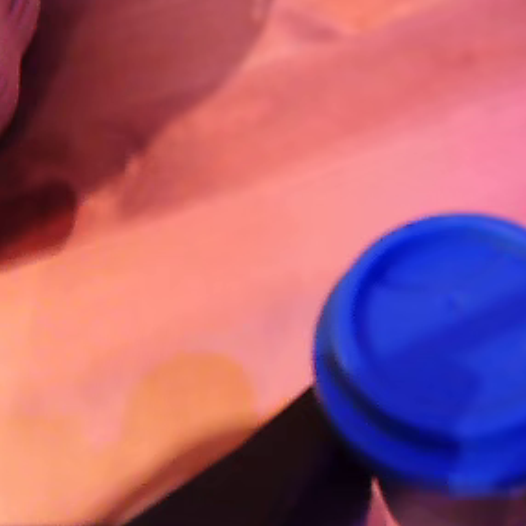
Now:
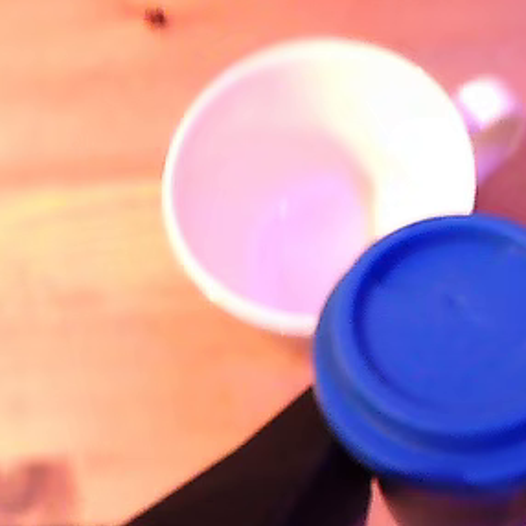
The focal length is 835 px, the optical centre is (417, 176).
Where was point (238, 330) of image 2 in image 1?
out of view
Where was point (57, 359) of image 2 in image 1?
out of view
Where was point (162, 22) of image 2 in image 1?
out of view
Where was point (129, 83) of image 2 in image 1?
out of view
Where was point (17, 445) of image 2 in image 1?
out of view
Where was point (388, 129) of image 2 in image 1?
out of view
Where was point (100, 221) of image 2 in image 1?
out of view
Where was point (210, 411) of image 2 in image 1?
out of view
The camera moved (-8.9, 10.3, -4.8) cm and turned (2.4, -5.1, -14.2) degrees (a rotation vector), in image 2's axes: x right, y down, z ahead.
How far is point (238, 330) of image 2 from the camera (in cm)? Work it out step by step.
Match in image 1: out of view, so can't triangulate
Depth by eye ≈ 28.5 cm
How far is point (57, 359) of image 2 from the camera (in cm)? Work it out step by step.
Match in image 1: out of view, so can't triangulate
Depth by eye ≈ 28.0 cm
